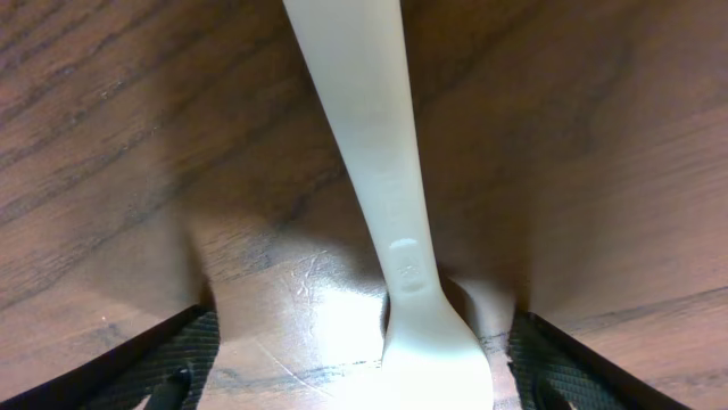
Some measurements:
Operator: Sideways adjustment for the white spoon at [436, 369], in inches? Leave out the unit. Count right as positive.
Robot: 0.7
